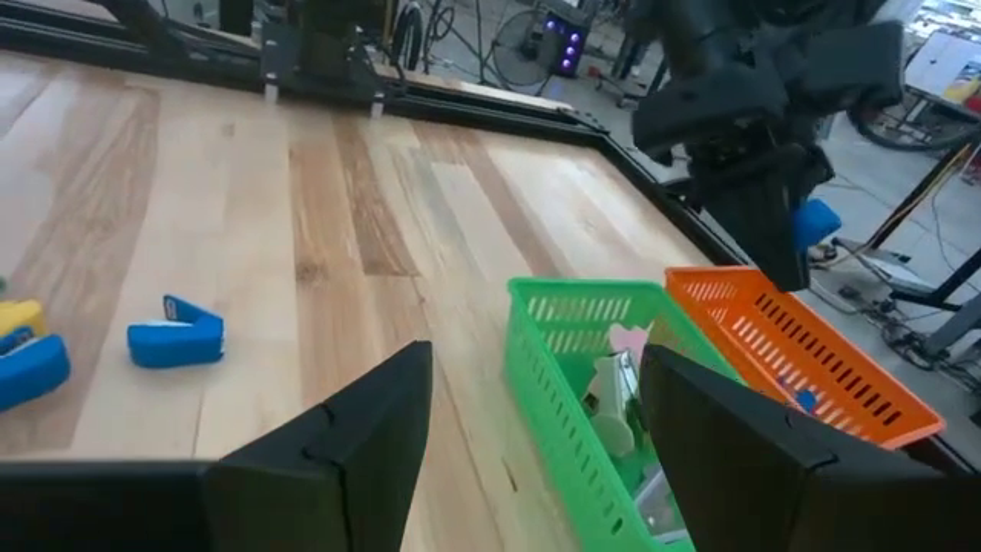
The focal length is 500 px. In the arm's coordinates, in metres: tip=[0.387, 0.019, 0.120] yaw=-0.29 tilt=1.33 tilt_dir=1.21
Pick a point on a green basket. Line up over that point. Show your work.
Green basket: at (567, 312)
Going straight down, the gripper lands: below the image
Error right in the image ≈ 0.065 m
Error up in the image ≈ 0.157 m
Image right, in the arm's axes = (cos(yaw), sin(yaw)) = (cos(-0.29), sin(-0.29)) = (0.958, -0.286)
Image up, in the arm's axes = (-sin(yaw), cos(yaw)) = (0.286, 0.958)
Move = error right × image right + error up × image up = 0.065 × (0.958, -0.286) + 0.157 × (0.286, 0.958) = (0.107, 0.132) m
Target = tip + move = (0.387, 0.019) + (0.107, 0.132) = (0.494, 0.151) m
Distance to move = √(0.107² + 0.132²) = 0.170 m
Lined up before moving (within 0.02 m)? 0.170 ≥ 0.02, so no
